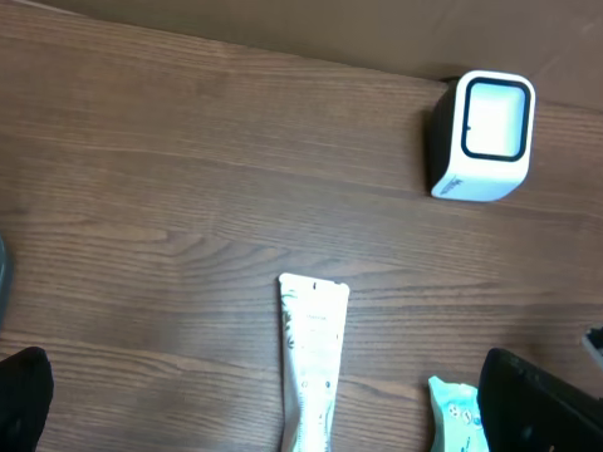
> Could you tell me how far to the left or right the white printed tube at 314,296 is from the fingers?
Right: 2.2 in.
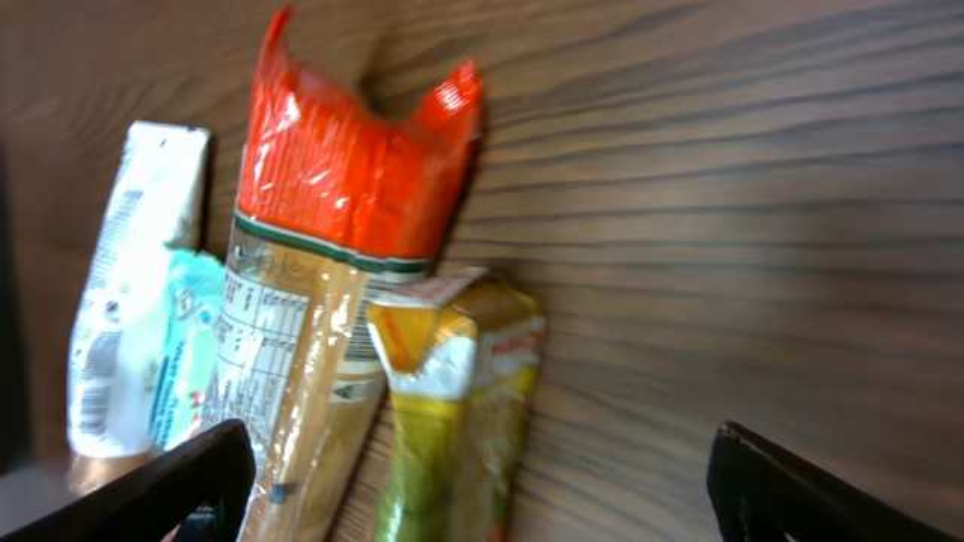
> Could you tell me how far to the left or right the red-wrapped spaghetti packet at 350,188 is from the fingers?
Left: 1.6 in.
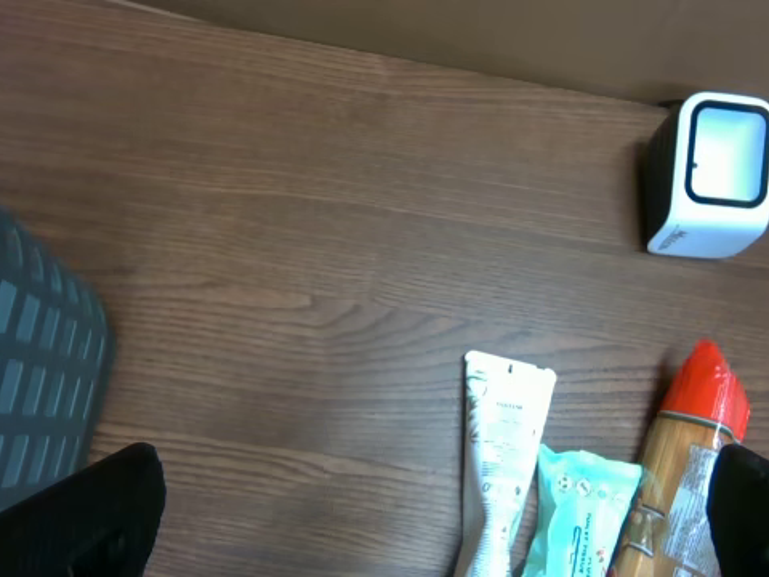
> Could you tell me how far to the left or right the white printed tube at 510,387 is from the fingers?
Right: 2.6 in.
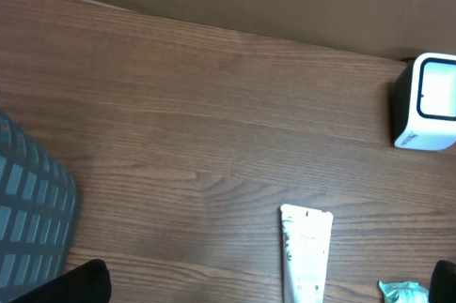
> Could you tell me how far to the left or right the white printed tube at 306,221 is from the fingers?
Right: 2.2 in.
